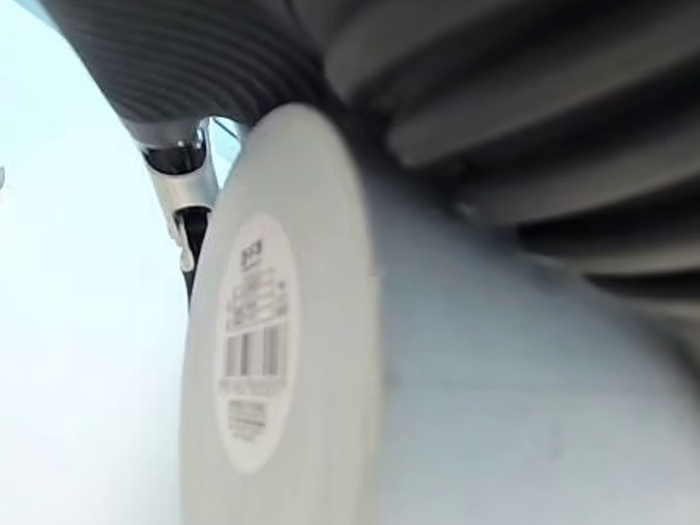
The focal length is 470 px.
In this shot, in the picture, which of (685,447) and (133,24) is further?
(133,24)

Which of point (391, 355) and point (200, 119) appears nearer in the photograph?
point (391, 355)

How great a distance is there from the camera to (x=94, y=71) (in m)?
0.12

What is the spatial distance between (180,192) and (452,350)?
18.1 cm

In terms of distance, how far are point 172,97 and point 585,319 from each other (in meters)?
0.11

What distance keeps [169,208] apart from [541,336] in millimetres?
198

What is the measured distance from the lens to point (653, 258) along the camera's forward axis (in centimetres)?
5.8

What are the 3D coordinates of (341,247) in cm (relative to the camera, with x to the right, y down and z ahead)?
(-0.1, -0.2, 6.8)

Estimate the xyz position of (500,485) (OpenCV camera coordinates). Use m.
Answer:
(0.021, 0.031, 0.065)

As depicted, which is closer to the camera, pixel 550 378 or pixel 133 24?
pixel 550 378

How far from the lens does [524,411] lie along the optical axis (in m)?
0.07

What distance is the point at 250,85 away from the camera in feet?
0.33

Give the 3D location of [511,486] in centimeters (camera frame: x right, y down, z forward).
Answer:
(2.3, 3.2, 6.6)

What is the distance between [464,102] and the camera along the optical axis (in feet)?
0.20

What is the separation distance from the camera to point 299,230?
0.08 m

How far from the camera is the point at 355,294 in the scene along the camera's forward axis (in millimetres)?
64

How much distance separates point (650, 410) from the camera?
0.226 feet

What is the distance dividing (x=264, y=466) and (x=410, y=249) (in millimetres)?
45

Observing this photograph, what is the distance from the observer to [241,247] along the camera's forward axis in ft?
0.35

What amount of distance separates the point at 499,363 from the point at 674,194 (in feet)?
0.10

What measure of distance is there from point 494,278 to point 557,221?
1.2cm
